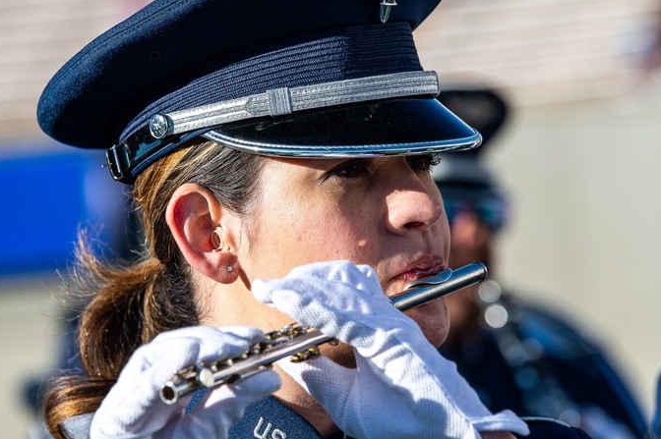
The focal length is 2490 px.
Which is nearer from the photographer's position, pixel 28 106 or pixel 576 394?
pixel 576 394

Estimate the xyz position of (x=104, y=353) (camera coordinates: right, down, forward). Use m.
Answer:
(-0.42, 0.25, 4.64)

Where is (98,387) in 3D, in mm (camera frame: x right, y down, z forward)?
(-411, 298, 4427)

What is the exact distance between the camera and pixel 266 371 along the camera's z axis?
11.0ft

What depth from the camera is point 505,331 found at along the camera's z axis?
31.3 feet

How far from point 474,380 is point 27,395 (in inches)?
196

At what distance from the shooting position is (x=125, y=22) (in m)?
4.03

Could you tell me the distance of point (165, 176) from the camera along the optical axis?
422cm

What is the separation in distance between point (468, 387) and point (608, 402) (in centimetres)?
638

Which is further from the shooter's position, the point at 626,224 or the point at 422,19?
the point at 626,224

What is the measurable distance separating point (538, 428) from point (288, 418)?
563 mm

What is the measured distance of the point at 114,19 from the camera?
32199mm

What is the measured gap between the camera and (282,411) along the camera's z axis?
4.01 meters

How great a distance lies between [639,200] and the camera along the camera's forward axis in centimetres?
2210

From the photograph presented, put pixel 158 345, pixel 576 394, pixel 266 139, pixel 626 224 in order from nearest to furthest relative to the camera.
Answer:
pixel 158 345 < pixel 266 139 < pixel 576 394 < pixel 626 224

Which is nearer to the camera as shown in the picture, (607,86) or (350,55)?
(350,55)

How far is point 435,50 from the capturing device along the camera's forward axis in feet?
100

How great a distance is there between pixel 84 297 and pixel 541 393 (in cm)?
440

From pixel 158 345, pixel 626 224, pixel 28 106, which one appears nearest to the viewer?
pixel 158 345

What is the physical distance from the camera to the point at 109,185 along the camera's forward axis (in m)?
18.8

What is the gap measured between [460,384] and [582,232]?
19099 mm

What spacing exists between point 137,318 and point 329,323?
1.46 meters

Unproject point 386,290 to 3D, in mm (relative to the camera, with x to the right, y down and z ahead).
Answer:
(85, 109, 3822)
